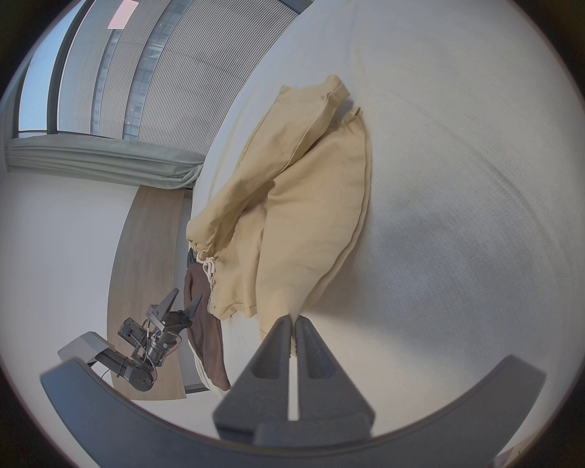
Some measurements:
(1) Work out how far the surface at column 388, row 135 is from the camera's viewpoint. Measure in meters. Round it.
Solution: approx. 0.10 m
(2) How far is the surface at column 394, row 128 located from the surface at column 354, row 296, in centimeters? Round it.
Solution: approx. 14 cm
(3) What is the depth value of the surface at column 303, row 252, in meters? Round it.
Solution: approx. 0.13 m
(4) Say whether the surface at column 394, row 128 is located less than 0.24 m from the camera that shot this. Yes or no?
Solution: yes
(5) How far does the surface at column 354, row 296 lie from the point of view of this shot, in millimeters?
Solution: approx. 114 mm
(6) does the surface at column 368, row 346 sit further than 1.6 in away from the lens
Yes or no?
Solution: yes
